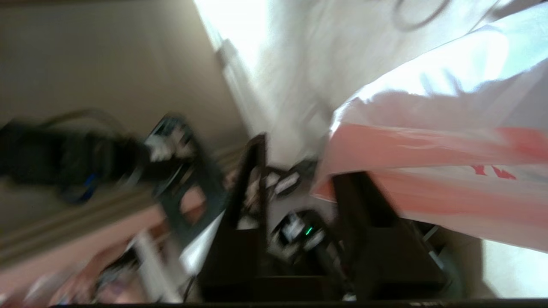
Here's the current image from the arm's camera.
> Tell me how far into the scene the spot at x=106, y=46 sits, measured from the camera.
Roughly 1014 mm.
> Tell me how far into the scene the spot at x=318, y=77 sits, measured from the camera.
Roughly 823 mm.
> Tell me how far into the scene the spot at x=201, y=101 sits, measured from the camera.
Roughly 1206 mm.
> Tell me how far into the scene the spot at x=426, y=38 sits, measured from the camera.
Roughly 537 mm.
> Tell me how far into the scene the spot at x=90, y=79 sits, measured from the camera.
Roughly 980 mm.
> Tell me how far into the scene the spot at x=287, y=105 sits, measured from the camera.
Roughly 996 mm.
